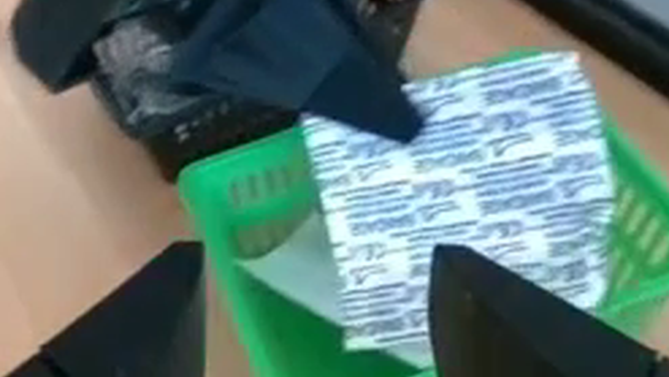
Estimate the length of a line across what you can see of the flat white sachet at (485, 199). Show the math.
Actual size ≈ 9.1 cm
Edge pixels: (328, 244), (612, 163)
Apparent size = √((612 − 328)² + (244 − 163)²) = 295 px
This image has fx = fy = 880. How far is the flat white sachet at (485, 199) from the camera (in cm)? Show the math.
Distance = focal length × actual size / apparent size = 880 × 9.1 / 295 = 27.1 cm
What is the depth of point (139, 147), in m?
0.417
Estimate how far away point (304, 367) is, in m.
0.327
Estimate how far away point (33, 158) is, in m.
0.422
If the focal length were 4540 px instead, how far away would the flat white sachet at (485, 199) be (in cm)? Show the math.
Distance = focal length × actual size / apparent size = 4540 × 9.1 / 295 = 140.0 cm
